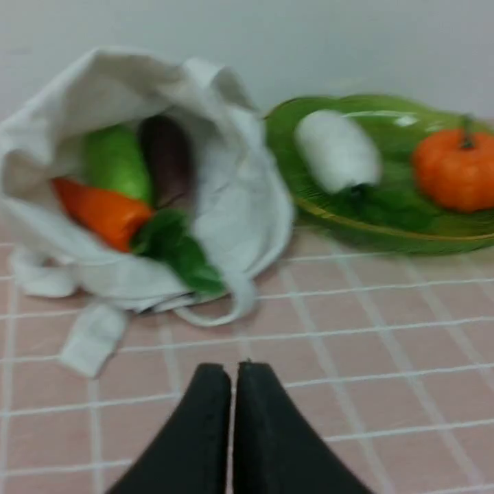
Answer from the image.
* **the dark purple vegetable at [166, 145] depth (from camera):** 48.6 cm.
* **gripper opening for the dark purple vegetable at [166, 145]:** 3.6 cm.
